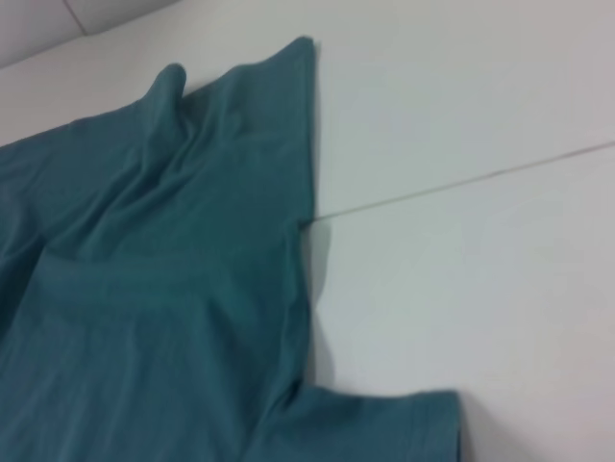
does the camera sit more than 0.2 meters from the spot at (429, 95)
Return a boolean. True
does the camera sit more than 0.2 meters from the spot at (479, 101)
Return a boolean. True
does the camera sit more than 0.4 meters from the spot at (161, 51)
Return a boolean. True
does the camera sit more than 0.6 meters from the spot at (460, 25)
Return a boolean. False
